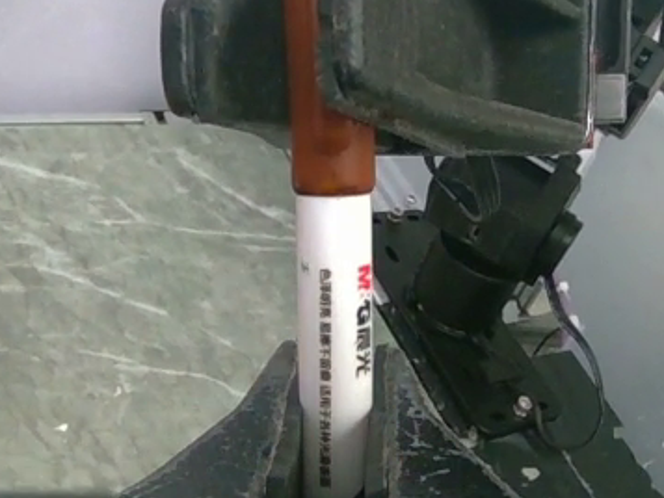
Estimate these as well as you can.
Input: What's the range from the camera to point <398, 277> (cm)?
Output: ~55.0 cm.
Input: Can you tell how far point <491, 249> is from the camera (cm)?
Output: ~45.3 cm.
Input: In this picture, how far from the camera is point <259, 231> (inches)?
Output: ~22.3 in.
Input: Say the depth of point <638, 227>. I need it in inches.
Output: ~27.9 in.
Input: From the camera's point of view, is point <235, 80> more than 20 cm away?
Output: No.
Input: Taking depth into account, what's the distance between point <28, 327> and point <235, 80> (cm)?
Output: ~39.5 cm.
